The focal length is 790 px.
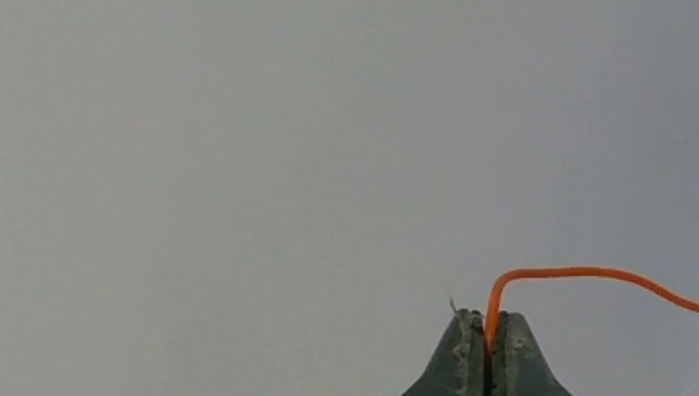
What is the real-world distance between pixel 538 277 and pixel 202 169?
0.200m

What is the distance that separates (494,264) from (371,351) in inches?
3.66

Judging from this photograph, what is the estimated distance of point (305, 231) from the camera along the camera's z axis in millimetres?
446

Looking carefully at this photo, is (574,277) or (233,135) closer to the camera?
(233,135)

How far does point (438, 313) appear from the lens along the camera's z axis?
47.6 centimetres

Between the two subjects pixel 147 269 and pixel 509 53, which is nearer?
pixel 509 53

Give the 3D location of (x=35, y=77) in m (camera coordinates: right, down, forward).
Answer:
(-0.144, -0.056, 0.401)

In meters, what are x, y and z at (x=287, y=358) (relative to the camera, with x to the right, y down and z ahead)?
(-0.035, 0.096, 0.480)

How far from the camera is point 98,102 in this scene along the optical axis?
0.407m

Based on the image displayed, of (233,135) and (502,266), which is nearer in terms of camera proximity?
(233,135)

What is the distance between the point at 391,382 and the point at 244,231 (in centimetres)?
13.7

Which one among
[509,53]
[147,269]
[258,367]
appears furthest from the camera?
[258,367]

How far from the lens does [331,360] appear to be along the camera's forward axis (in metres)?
0.484

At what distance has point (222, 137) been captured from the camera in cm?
42.0

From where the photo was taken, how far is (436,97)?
16.48 inches

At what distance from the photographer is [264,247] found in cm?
44.8

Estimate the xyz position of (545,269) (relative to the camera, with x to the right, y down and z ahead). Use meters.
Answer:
(0.118, 0.043, 0.458)

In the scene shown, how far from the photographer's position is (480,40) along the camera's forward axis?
407mm

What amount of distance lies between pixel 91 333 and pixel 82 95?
0.448 ft

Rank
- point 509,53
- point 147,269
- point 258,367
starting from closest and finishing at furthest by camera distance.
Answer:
1. point 509,53
2. point 147,269
3. point 258,367

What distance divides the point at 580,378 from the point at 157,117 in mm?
310

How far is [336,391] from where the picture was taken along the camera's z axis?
49.4 cm

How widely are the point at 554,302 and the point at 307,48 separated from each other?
217mm
